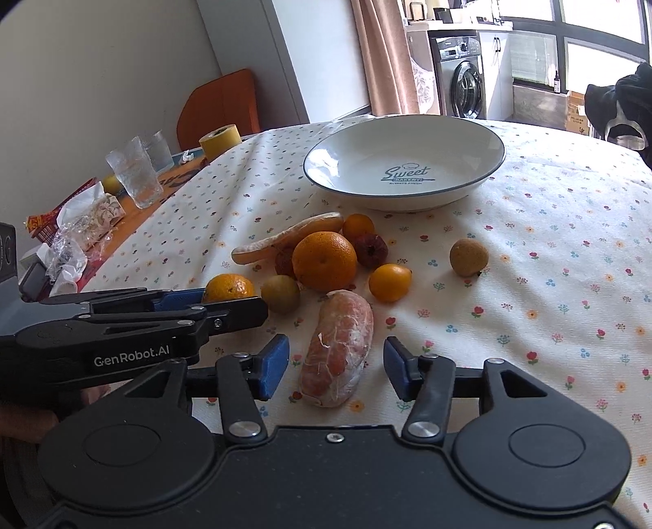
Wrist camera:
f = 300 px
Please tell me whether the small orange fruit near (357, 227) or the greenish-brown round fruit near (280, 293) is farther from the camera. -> The small orange fruit is farther.
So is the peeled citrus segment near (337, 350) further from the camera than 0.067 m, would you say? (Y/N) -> Y
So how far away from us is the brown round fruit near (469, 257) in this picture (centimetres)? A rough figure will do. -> About 19 cm.
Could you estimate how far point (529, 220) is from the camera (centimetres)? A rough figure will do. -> Its depth is about 22 cm.
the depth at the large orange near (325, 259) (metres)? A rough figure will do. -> Looks like 0.20 m.
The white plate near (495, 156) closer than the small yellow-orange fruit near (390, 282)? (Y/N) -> N
